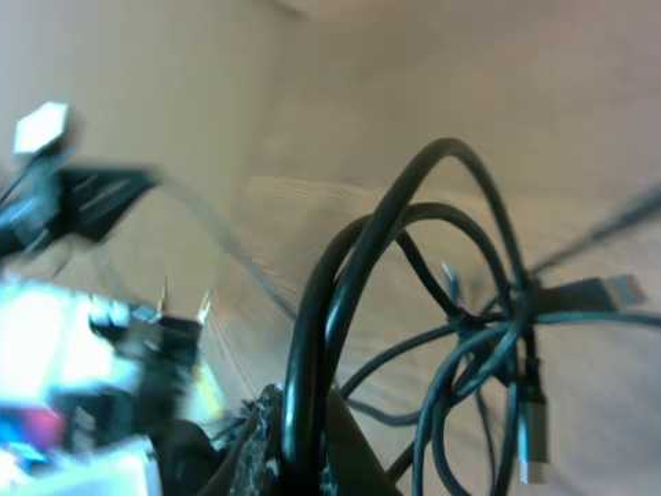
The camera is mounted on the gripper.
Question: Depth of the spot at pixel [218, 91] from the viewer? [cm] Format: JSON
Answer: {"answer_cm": 99.3}

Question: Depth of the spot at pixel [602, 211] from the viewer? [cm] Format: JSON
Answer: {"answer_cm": 31.4}

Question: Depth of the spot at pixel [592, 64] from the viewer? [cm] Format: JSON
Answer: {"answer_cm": 35.0}

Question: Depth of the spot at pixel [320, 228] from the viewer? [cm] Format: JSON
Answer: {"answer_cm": 67.6}

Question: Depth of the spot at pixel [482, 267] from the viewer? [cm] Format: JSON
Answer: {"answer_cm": 39.0}

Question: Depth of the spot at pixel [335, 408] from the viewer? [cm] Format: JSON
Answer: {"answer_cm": 8.1}

